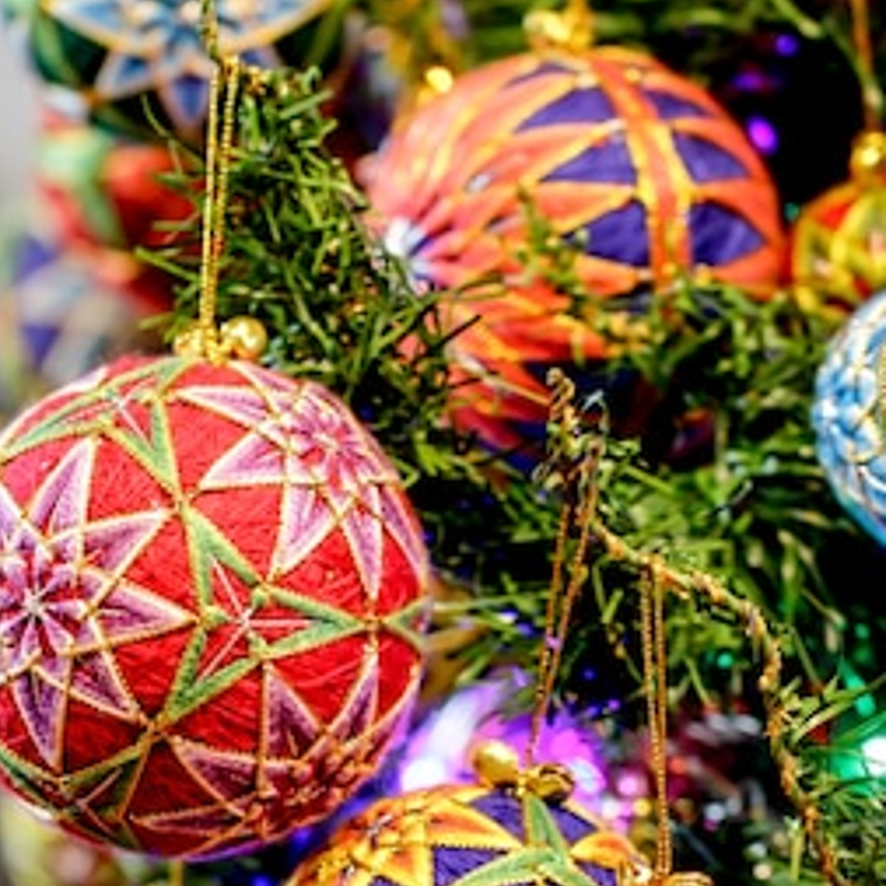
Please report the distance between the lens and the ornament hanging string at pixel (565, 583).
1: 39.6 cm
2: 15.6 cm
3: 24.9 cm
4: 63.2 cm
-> 4
